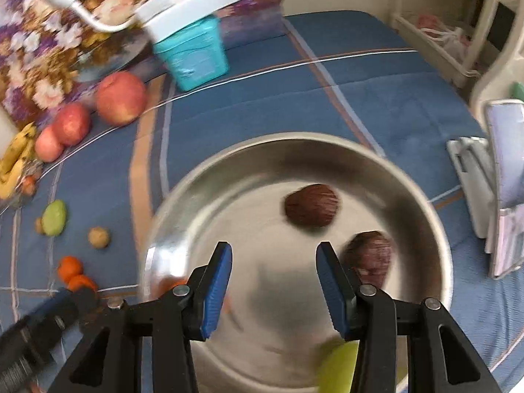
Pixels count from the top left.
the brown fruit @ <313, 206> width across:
4.0 centimeters
